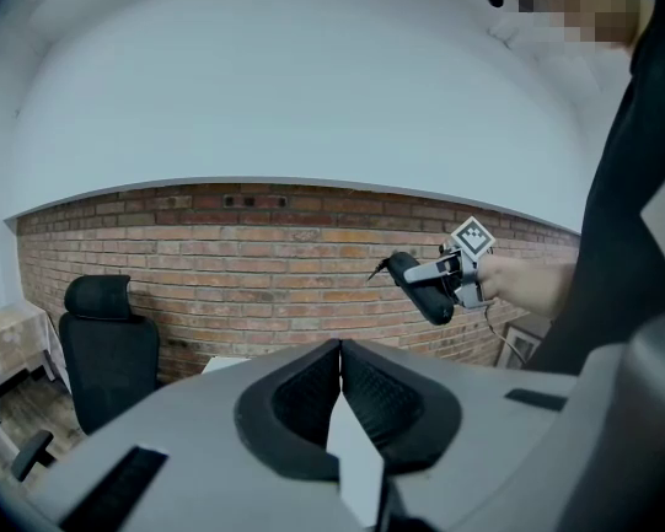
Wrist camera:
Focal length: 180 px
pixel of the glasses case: Not in frame.
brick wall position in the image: (245,257)
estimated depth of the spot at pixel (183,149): 0.410 metres.
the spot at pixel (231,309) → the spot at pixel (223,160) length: 0.528 metres.
